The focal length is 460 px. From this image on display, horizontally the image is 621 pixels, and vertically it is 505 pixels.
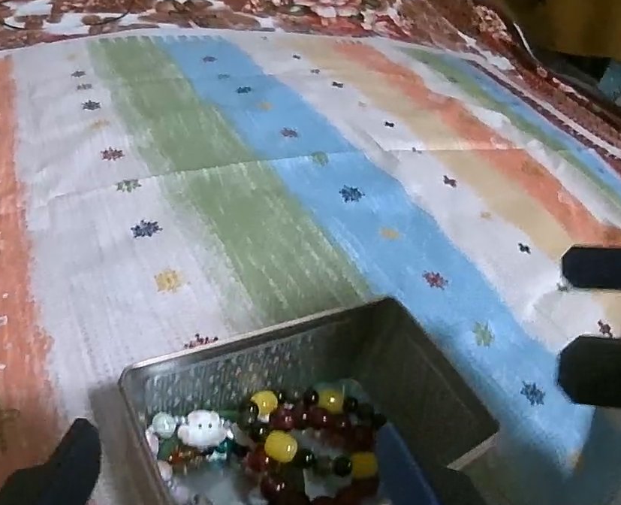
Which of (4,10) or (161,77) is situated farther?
(4,10)

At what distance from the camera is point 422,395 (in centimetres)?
22.0

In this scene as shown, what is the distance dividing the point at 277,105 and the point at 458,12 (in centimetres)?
97.0

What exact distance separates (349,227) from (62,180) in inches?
9.74

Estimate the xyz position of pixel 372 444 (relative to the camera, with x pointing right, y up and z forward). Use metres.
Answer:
(0.036, -0.101, 0.232)

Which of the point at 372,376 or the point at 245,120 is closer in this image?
the point at 372,376

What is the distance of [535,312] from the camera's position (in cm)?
36.2

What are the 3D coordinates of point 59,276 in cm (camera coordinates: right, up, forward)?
(-16.5, -1.3, 27.2)

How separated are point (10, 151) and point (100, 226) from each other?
6.17 inches

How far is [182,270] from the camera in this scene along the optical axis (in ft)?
1.00

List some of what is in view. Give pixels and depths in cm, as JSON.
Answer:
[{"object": "tray", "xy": [438, 374], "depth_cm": 21.2}, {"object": "bed", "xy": [156, 205], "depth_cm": 35.1}]

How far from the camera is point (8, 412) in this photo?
18.8 centimetres

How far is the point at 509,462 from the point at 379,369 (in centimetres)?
10.6

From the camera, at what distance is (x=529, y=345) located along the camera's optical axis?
0.33 metres

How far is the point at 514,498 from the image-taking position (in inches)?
8.95

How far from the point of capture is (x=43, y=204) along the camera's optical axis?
322mm

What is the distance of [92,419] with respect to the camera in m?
0.20

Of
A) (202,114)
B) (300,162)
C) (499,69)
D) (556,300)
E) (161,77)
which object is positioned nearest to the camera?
(556,300)
